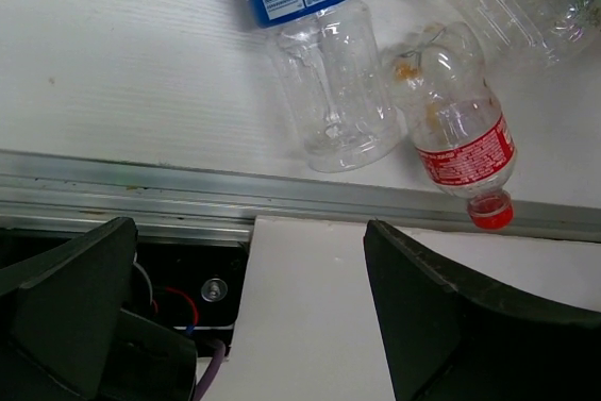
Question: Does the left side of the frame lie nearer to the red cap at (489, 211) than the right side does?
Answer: no

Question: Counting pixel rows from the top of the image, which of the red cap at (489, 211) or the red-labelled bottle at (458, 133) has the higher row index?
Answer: the red cap

